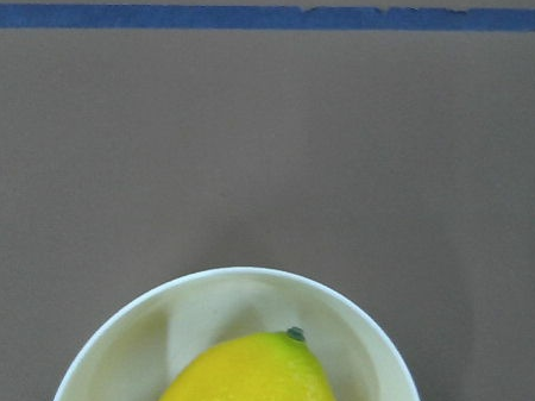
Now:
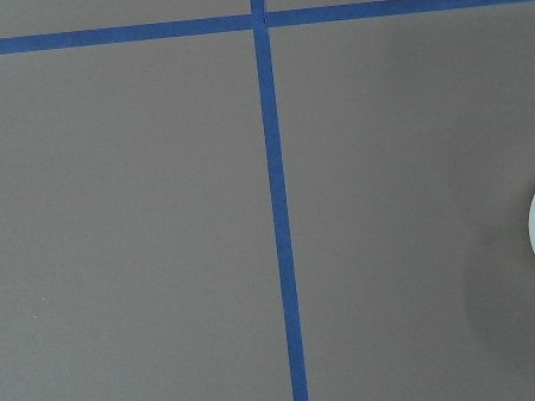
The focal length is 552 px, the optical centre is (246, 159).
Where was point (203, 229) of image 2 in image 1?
out of view
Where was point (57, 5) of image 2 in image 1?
out of view
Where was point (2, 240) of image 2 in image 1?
out of view
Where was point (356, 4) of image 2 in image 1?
out of view
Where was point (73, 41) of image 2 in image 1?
out of view
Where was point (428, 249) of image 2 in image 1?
out of view
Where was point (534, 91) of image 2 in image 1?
[128, 170]
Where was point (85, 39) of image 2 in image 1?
out of view
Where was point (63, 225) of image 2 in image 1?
out of view
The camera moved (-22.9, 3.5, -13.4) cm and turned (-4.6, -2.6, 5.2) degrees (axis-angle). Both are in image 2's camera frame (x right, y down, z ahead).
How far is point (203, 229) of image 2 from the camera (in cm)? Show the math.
In image 1: out of view, so can't triangulate
Estimated depth ≈ 36.2 cm
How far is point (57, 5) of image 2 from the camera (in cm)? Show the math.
In image 1: out of view, so can't triangulate
Estimated depth ≈ 35.7 cm
